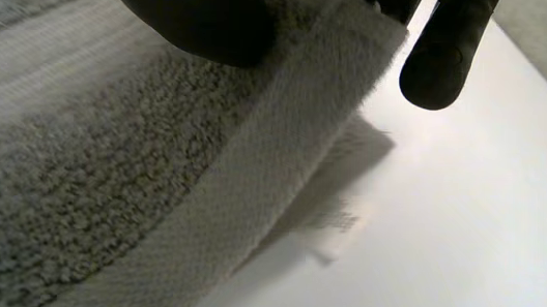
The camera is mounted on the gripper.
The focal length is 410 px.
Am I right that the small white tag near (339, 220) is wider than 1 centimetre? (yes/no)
yes
